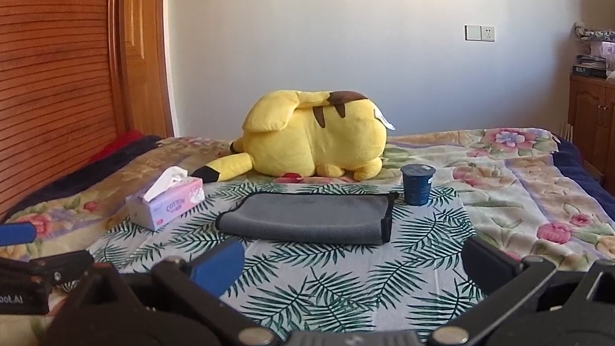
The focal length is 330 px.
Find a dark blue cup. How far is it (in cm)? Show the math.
Pixel: (416, 176)
Edge pixels: (418, 164), (418, 205)
Apparent size = 205 - 164 = 41 px
Actual size ~ 8.1 cm
Distance from the camera = focal length * actual size / apparent size = 330 * 8.1 / 41 = 65.2 cm
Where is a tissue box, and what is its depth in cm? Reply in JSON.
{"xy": [153, 214], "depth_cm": 52.3}
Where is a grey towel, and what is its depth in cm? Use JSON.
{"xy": [309, 218], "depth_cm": 56.6}
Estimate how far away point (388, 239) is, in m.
0.507
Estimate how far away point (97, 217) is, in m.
0.579
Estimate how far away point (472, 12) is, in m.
1.608
